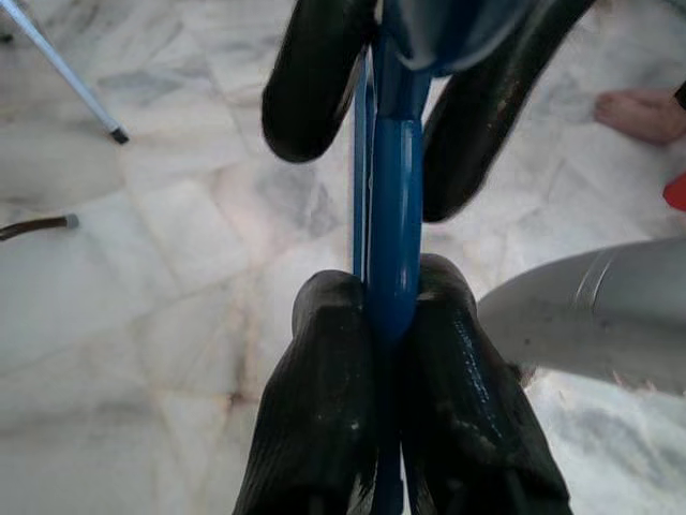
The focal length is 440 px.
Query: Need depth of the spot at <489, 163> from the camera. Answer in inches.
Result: 3.3
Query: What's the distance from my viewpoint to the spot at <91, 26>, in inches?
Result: 44.2
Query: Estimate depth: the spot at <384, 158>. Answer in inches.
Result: 2.9
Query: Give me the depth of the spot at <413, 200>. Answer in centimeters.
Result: 7.4
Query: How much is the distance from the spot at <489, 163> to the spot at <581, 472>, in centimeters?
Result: 88.9
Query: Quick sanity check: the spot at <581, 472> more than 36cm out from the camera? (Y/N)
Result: Y
